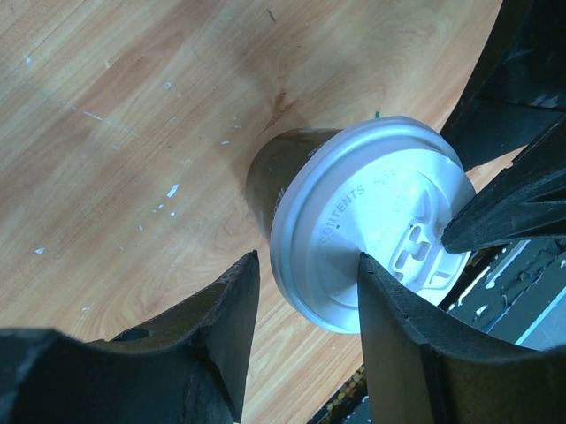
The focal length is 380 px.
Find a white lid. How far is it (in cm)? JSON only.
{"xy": [375, 196], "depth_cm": 13.6}
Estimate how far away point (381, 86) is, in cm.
23.8
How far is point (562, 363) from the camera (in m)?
0.03
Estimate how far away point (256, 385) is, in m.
0.28
